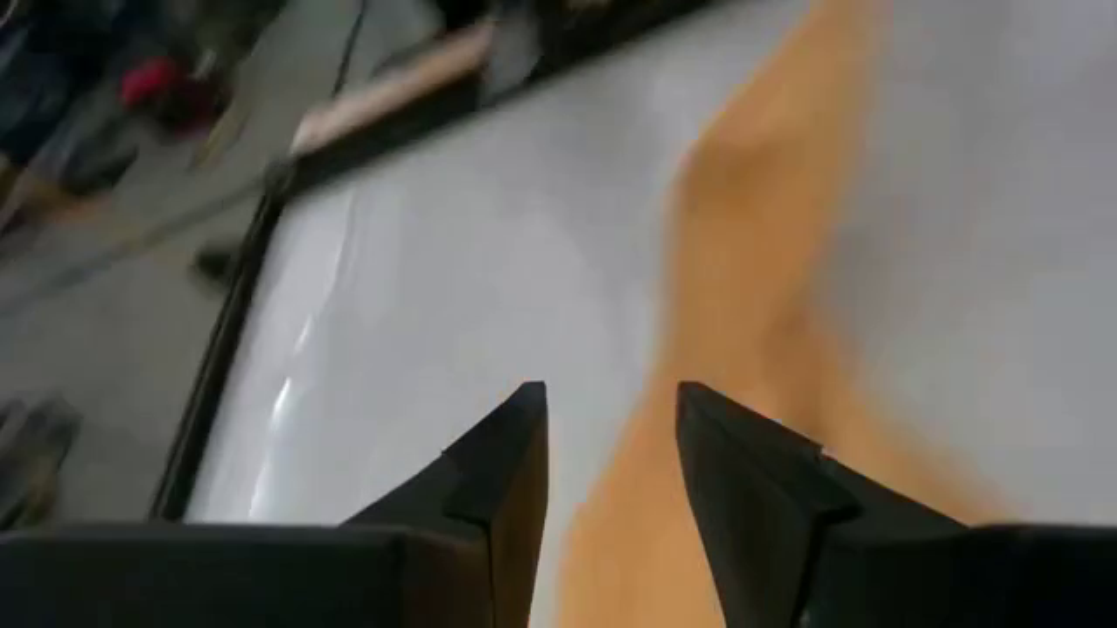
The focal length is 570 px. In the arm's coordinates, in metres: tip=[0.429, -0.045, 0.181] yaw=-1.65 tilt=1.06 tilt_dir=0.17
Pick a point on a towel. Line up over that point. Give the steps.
Towel: at (767, 227)
Where the gripper would land: (760, 607)
Gap right in the image ~ 0.049 m
Gap up in the image ~ 0.209 m
Image right, in the arm's axes = (cos(yaw), sin(yaw)) = (cos(-1.65), sin(-1.65)) = (-0.079, -0.997)
Image up, in the arm's axes = (-sin(yaw), cos(yaw)) = (0.997, -0.079)
Move = gap right * image right + gap up * image up = 0.049 * (-0.079, -0.997) + 0.209 * (0.997, -0.079) = (0.205, -0.065) m
New position = tip + move = (0.429, -0.045) + (0.205, -0.065) = (0.634, -0.110) m
Distance to move = sqrt(0.205**2 + (-0.065)**2) = 0.215 m
Already lined up (within 0.02 m)? 0.215 >= 0.02, so no
